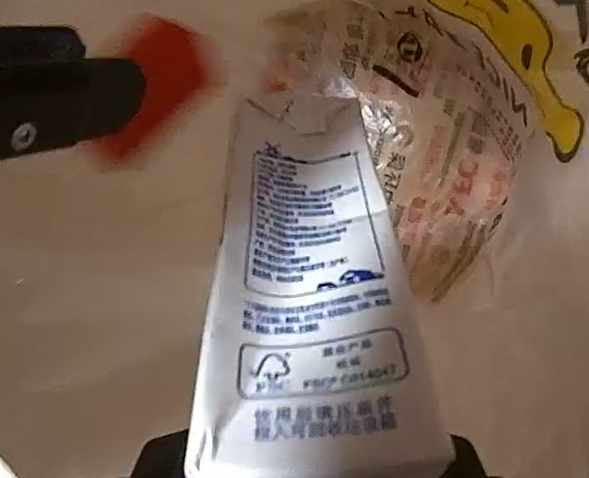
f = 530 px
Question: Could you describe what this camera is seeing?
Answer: A white carton with blue printing sits in the foreground, partly flattened at its far end. Behind it is a crumpled, clear wrapper with red and dark printing, next to a yellow cartoon-like design on a pale surface. A black object and a blurry red shape are at the upper left.

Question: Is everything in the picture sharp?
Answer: No, it's soft, and the red shape is quite blurry.

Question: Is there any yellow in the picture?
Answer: Yes, at the upper right.

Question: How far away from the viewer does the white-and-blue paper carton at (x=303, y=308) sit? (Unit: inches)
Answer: 3.3 inches

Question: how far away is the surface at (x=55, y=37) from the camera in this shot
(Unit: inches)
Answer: 4.0 inches

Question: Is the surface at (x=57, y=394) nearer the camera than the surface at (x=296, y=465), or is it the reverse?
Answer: The surface at (x=296, y=465)

